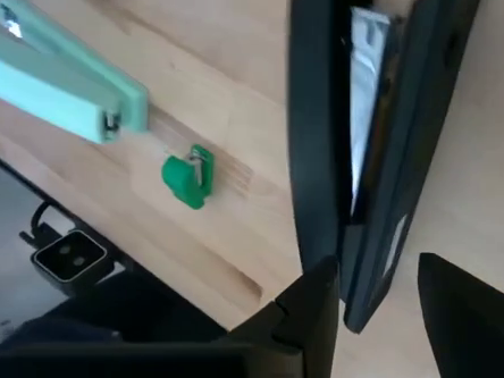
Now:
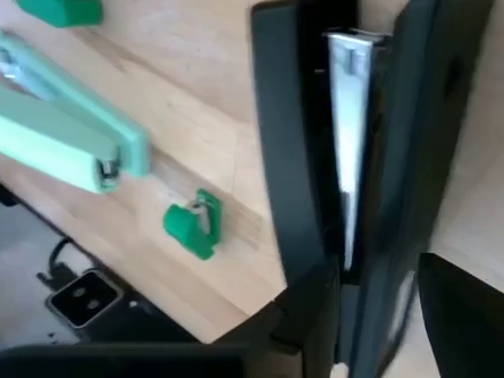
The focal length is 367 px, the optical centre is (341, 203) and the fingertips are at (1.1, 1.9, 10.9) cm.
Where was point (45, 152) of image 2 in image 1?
[54, 102]
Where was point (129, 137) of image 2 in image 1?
[130, 95]
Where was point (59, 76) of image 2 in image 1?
[62, 35]
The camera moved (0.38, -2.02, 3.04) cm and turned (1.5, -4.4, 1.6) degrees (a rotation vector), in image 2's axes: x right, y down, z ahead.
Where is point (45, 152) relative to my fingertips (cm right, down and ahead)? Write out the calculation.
Match in image 1: (54, 102)
Lens distortion: small
With the camera's turn undone = (54, 102) rotated by (-1.5, 4.4, -1.6) degrees = (96, 125)
Parallax in x = 96 - 45 = 51 px
Pixels from centre = 96 - 341 = -245 px
Depth = (focal length * move right - pixels from centre * move ahead) / parallax = (367 * 0.38 - (-245) * 3.04) / 51 = (139.46 - (-744.8)) / 51 = 884.26 / 51 = 17.3 cm
Right of the camera ~ -14.2 cm
Down from the camera ~ -2.4 cm
Offset = (right, down, depth) - fingertips = (-14.2, -2.4, 17.3) - (1.1, 1.9, 10.9) = (-15.3, -4.3, 6.4) cm
Is that point where the fingertips would close? no
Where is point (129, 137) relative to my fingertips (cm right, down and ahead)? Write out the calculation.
Match in image 1: (130, 95)
Lens distortion: small
With the camera's turn undone = (130, 95) rotated by (-1.5, 4.4, -1.6) degrees = (165, 115)
Parallax in x = 165 - 129 = 36 px
Pixels from centre = 165 - 341 = -176 px
Depth = (focal length * move right - pixels from centre * move ahead) / parallax = (367 * 0.38 - (-176) * 3.04) / 36 = (139.46 - (-535.04)) / 36 = 674.5 / 36 = 18.7 cm
Right of the camera = (x - centre x) * depth / focal length = (129 - 341) * 18.7 / 367 = -10.8 cm
Down from the camera = (y - centre y) * depth / focal length = (137 - 203) * 18.7 / 367 = -3.4 cm
Offset = (right, down, depth) - fingertips = (-10.8, -3.4, 18.7) - (1.1, 1.9, 10.9) = (-11.9, -5.3, 7.8) cm
Is that point where the fingertips would close? no
